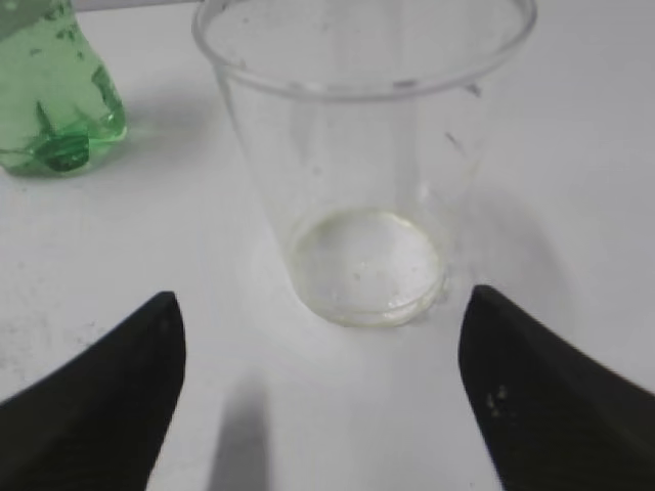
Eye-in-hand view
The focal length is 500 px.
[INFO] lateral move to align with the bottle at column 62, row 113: 0.103 metres left
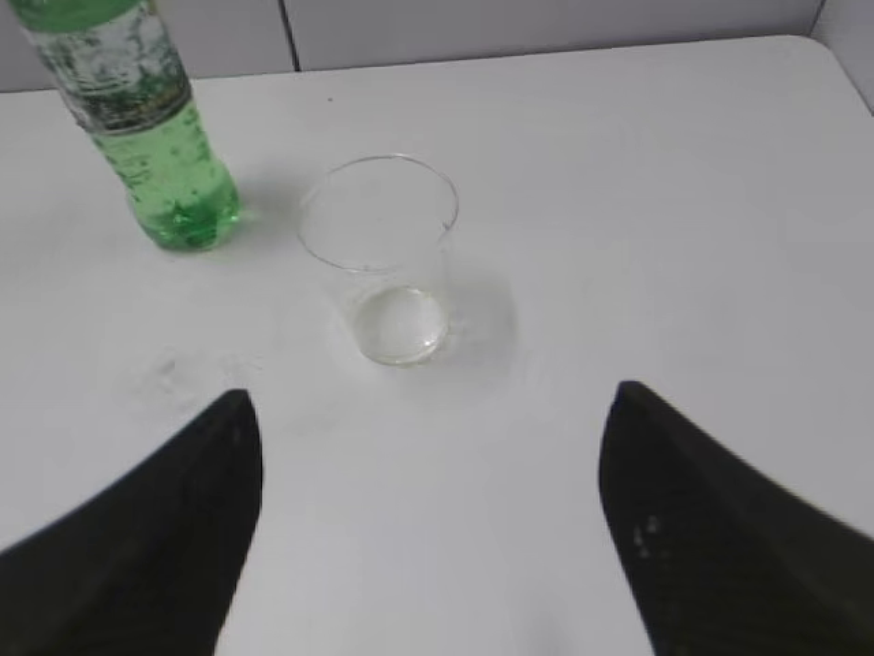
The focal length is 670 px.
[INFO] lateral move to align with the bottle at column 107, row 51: 0.139 metres left
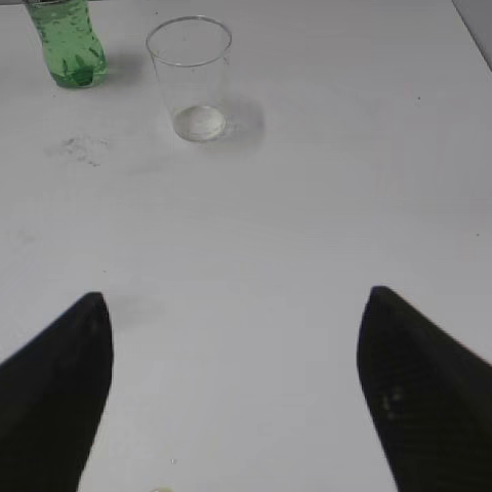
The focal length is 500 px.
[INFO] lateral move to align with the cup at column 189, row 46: 0.037 metres left
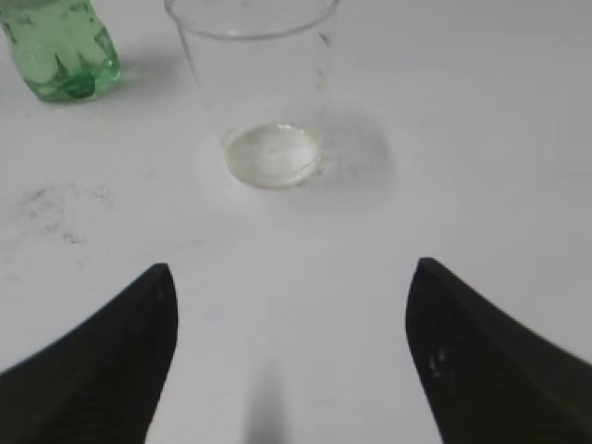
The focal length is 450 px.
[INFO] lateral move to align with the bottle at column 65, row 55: 0.133 metres left
